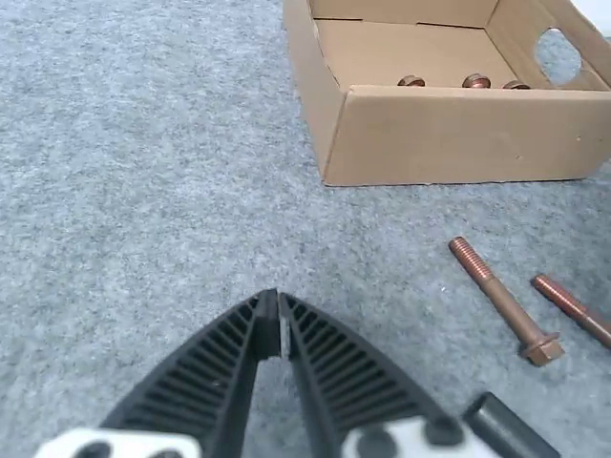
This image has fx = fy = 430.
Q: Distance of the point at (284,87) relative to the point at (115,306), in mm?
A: 189 millimetres
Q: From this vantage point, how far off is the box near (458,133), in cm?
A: 23.4 centimetres
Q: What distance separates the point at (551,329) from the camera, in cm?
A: 22.2 centimetres
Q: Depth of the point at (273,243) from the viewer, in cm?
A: 22.6 centimetres
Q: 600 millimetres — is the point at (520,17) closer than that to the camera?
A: yes
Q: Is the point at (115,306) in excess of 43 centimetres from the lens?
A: no
